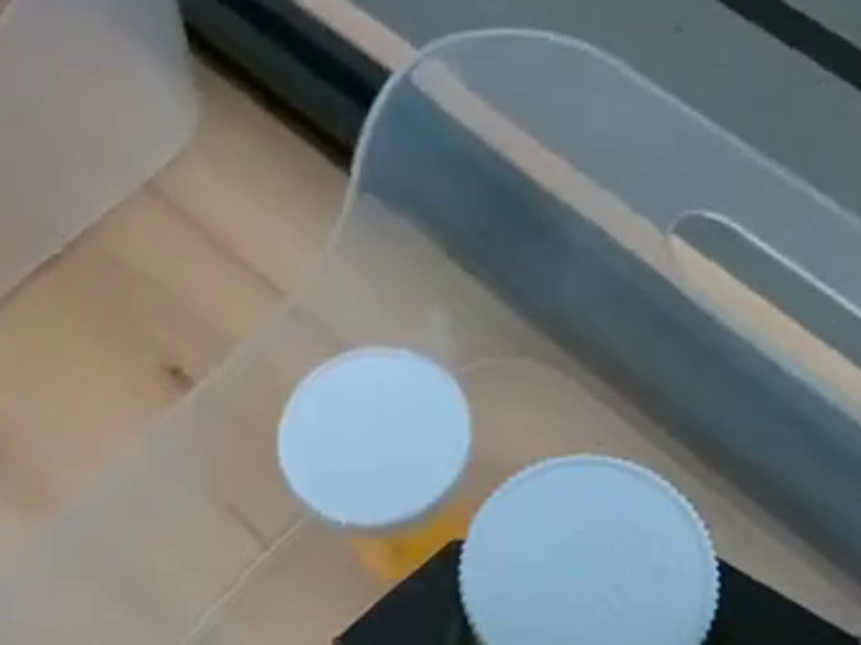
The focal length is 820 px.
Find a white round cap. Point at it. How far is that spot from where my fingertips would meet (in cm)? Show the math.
Where the fingertips would meet: pixel (586, 572), depth ≈ 10.9 cm
White round cap: pixel (374, 435), depth ≈ 10.9 cm
Ahead = object depth - fingertip depth = 10.9 - 10.9 = 0.0 cm
Right of the fingertips ≈ -2.8 cm
Down from the fingertips ≈ -1.8 cm
Distance = √(ahead² + right² + down²) = √(0.0² + (-2.8)² + (-1.8)²) = 3.3 cm
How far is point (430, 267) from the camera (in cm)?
19.3
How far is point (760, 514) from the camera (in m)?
0.173
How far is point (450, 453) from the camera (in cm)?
10.8
